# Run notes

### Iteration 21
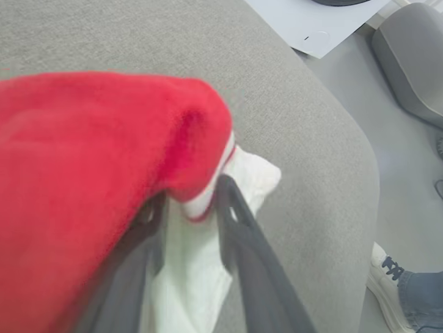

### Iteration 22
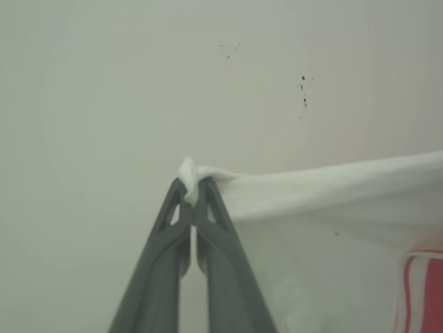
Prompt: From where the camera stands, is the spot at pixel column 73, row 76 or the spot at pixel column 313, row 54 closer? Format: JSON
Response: {"answer": "spot at pixel column 73, row 76"}

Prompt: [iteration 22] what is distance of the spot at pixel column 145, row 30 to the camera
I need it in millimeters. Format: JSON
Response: {"answer_mm": 347}

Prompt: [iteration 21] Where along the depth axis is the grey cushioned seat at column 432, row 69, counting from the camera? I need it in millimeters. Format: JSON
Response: {"answer_mm": 1484}

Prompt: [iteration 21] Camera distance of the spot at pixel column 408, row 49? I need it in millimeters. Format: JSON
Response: {"answer_mm": 1582}

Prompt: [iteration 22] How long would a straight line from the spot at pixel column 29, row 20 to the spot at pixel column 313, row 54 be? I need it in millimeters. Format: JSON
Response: {"answer_mm": 344}

